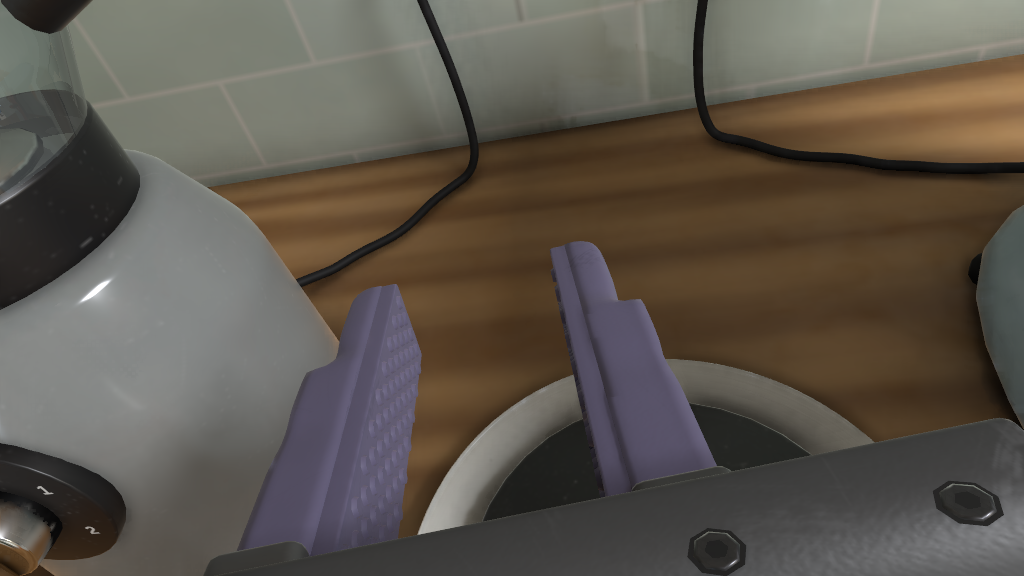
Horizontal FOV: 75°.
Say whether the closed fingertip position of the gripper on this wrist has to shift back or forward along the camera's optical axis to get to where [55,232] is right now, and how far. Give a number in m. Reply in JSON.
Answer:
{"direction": "forward", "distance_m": 0.072}

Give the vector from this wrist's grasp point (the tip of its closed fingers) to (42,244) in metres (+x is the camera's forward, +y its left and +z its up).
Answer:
(0.070, 0.149, 0.018)

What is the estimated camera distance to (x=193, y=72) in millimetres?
483

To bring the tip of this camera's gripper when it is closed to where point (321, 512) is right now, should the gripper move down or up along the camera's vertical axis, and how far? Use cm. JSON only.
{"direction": "down", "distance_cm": 2.7}

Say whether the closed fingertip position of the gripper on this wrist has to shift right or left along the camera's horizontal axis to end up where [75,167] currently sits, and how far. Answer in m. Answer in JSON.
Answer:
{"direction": "left", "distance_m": 0.142}

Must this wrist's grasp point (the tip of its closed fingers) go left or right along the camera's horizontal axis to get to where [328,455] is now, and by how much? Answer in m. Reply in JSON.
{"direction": "left", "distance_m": 0.021}

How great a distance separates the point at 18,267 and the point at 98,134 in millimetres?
56

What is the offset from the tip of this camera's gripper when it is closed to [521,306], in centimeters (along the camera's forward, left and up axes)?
(23.3, -1.2, -0.7)

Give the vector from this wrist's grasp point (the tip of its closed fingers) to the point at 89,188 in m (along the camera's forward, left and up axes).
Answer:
(0.082, 0.140, 0.038)

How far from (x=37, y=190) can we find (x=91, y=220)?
0.067 ft

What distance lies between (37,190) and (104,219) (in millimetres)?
25

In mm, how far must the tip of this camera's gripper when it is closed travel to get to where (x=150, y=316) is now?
151

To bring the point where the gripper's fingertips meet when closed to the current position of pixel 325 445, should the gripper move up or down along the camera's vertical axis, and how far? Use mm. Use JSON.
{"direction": "down", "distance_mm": 20}

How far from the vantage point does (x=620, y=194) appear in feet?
1.44

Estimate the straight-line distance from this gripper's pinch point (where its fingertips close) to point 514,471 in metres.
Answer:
0.14

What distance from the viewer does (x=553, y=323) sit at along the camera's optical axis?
1.218 feet

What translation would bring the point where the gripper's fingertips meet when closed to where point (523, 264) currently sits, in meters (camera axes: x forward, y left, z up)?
(0.258, -0.014, 0.018)

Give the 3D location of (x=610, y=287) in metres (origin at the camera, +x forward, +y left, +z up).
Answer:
(0.128, -0.019, 0.000)

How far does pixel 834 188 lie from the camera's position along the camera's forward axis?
1.314 feet

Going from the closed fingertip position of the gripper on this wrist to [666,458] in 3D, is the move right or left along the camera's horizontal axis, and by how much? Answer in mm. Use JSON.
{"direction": "right", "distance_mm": 26}
